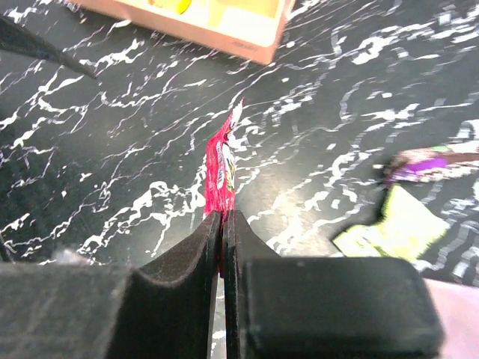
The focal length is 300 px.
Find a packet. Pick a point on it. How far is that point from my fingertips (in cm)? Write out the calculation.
Where the fingertips would meet: pixel (224, 215), depth ≈ 14.9 cm
Packet: pixel (447, 161), depth ≈ 30.7 cm
Ahead = object depth - fingertip depth = 30.7 - 14.9 = 15.8 cm
Right of the fingertips ≈ 22.7 cm
Down from the fingertips ≈ -3.9 cm
Distance = √(ahead² + right² + down²) = √(15.8² + 22.7² + (-3.9)²) = 27.9 cm
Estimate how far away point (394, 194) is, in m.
0.326
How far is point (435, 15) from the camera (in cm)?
37.0
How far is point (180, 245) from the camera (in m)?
0.094
